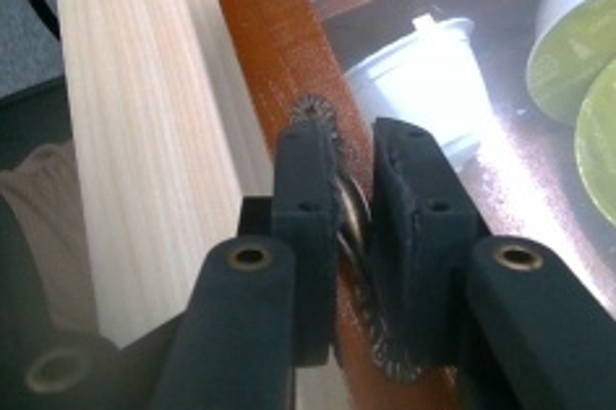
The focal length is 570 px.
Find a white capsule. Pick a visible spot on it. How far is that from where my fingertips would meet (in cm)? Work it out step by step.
Where the fingertips would meet: pixel (344, 165), depth ≈ 11.2 cm
White capsule: pixel (418, 77), depth ≈ 14.5 cm
Ahead = object depth - fingertip depth = 14.5 - 11.2 = 3.3 cm
Right of the fingertips ≈ 2.2 cm
Down from the fingertips ≈ -2.1 cm
Distance = √(ahead² + right² + down²) = √(3.3² + 2.2² + (-2.1)²) = 4.5 cm
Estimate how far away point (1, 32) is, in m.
1.241
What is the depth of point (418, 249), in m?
0.078
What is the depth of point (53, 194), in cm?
29.6
